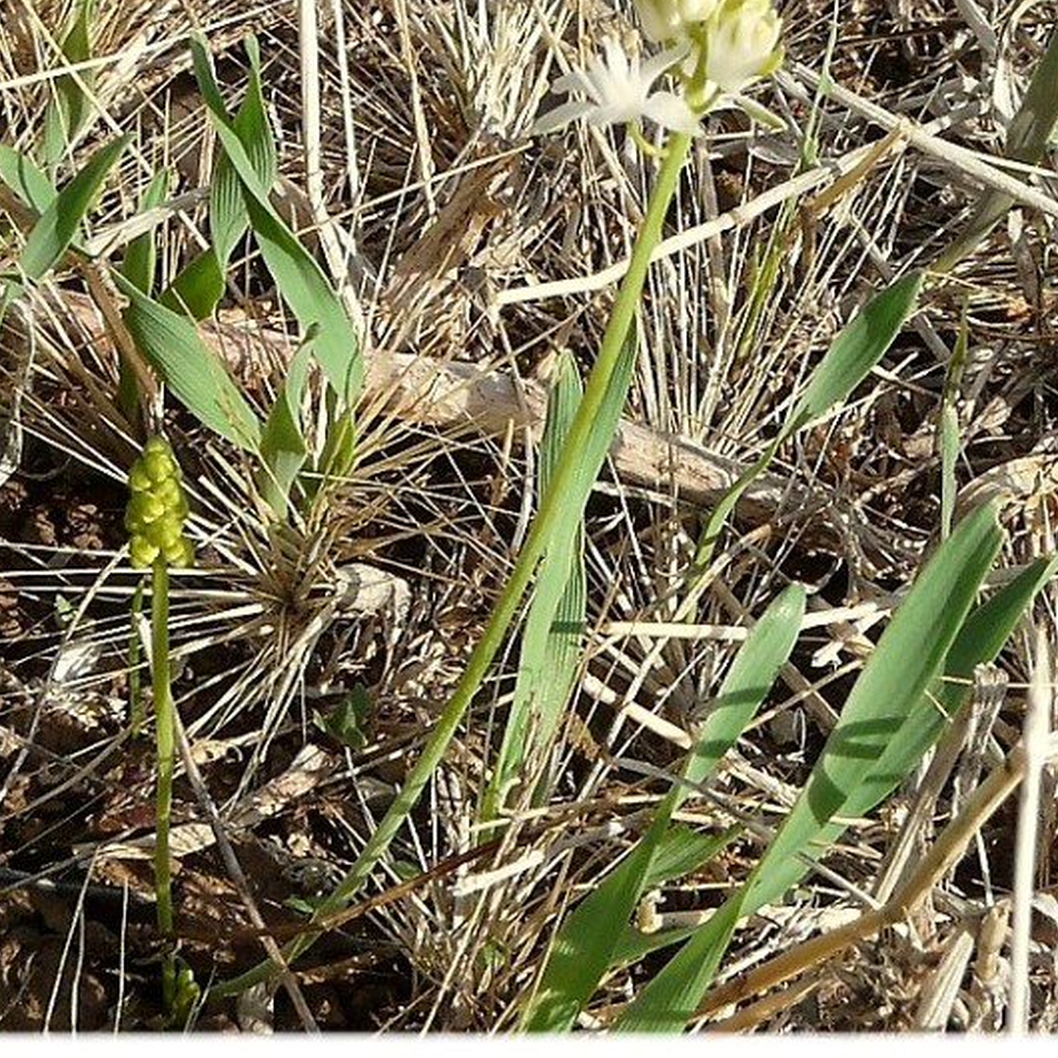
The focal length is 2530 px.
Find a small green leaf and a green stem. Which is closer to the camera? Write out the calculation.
Small green leaf: at (819, 396), depth: about 47.2 cm
Green stem: at (528, 559), depth: about 37.8 cm
Depths: 37.8 < 47.2
Closer: green stem
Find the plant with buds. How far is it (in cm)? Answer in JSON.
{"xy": [699, 12], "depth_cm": 34.6}
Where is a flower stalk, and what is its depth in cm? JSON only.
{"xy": [158, 557], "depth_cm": 40.6}
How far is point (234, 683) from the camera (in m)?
0.492
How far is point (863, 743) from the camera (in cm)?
40.4
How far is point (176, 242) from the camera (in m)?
0.524
